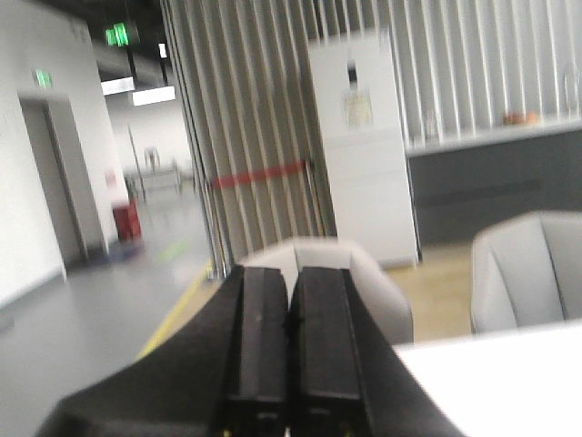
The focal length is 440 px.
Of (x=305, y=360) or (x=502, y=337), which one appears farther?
(x=502, y=337)

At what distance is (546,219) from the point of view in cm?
116.8

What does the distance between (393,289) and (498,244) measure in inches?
11.36

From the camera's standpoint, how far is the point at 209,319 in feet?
0.29

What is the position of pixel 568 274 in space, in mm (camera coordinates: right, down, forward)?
(684, 188, 1111)

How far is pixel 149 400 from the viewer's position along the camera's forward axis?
0.219 feet

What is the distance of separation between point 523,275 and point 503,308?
0.11 m

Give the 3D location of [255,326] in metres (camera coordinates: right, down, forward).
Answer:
(-0.007, 0.026, 0.092)

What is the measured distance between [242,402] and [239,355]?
10 millimetres

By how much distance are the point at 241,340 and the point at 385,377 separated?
2.8 cm

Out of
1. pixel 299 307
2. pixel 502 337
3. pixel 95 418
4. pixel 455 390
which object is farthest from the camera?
pixel 502 337

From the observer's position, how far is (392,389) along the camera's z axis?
0.07 meters

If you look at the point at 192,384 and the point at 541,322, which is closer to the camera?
the point at 192,384

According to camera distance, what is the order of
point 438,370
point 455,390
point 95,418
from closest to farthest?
point 95,418 < point 455,390 < point 438,370

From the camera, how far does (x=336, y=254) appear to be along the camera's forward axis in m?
1.26

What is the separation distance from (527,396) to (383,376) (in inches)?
32.06

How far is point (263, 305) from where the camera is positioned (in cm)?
9.8

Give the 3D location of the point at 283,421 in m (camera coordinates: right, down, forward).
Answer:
(-0.001, 0.037, 0.075)

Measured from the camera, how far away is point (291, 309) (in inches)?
4.02

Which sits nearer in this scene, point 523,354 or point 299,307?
point 299,307

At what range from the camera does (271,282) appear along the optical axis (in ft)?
0.35

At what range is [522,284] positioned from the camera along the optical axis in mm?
1111

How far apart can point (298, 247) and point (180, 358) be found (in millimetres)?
1232
